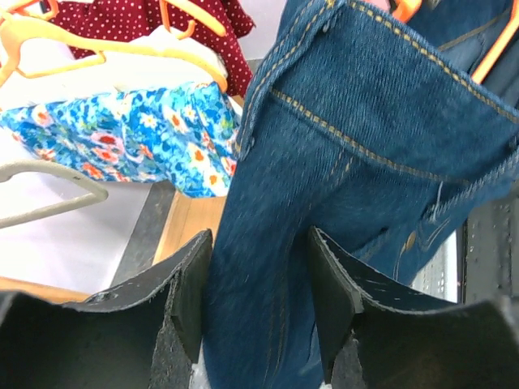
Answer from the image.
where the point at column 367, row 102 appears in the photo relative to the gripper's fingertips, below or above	above
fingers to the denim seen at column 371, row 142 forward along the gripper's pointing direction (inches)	0.4
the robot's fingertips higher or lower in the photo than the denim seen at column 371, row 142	lower
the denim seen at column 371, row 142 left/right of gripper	right
